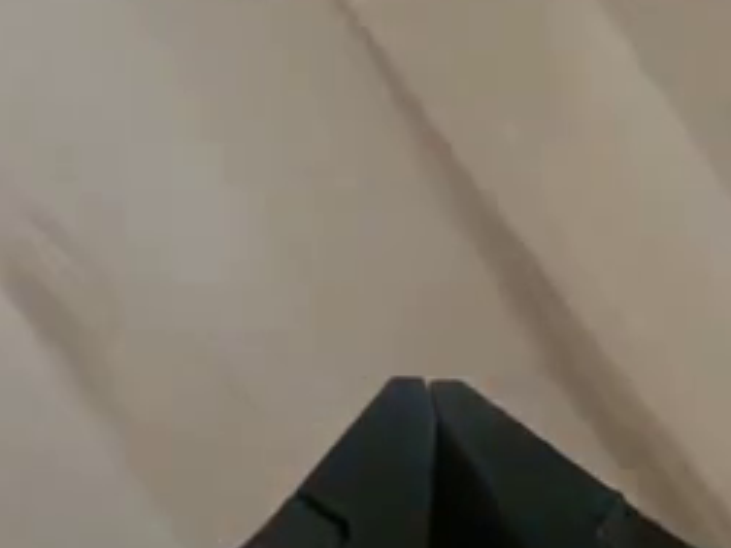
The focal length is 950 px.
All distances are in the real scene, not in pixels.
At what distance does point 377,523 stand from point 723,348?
15.5cm

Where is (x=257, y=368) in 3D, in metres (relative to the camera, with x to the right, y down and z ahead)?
(-0.023, 0.020, 0.198)

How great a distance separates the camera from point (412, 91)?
0.669 ft

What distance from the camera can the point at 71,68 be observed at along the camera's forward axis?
199 millimetres

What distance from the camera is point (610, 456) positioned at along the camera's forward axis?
0.661 ft

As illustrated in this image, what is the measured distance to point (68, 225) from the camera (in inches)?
7.76

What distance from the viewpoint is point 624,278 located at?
0.204 metres

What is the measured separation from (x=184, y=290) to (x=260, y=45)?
0.055 metres

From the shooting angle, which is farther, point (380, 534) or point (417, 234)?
point (417, 234)

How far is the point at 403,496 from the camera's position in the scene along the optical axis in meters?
0.074

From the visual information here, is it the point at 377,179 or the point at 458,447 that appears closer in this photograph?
the point at 458,447

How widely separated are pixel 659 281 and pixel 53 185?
13.1 centimetres

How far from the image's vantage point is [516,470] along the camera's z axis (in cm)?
8.0

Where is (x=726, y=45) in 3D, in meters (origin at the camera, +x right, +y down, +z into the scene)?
(0.080, -0.051, 0.209)

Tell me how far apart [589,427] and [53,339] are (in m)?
0.114

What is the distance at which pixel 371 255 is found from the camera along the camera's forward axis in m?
0.201

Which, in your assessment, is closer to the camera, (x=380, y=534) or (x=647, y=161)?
(x=380, y=534)

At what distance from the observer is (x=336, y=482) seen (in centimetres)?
7.7

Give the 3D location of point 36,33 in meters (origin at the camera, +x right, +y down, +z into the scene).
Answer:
(-0.070, -0.051, 0.199)

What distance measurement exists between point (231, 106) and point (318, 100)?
0.019 m

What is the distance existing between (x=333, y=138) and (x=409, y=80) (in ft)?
0.069
